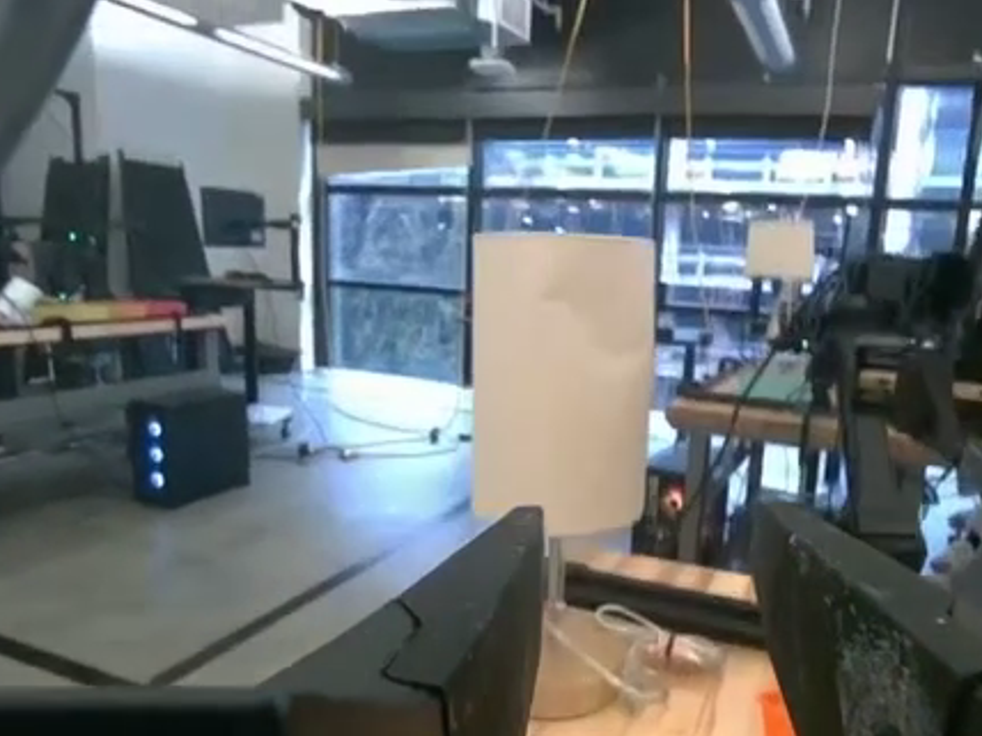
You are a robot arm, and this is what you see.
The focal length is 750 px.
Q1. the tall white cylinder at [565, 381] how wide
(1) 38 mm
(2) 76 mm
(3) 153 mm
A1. 3

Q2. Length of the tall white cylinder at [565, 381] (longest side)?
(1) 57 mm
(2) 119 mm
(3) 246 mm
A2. 3

